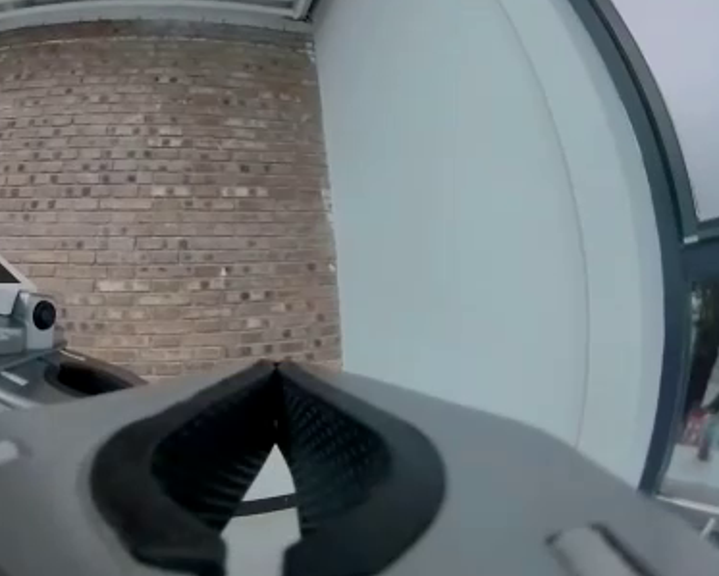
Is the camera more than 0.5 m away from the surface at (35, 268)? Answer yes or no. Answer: yes
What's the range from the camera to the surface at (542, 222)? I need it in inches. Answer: 22.2 in
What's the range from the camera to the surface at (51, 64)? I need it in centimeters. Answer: 60.1 cm
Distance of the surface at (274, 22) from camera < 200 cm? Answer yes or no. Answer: yes
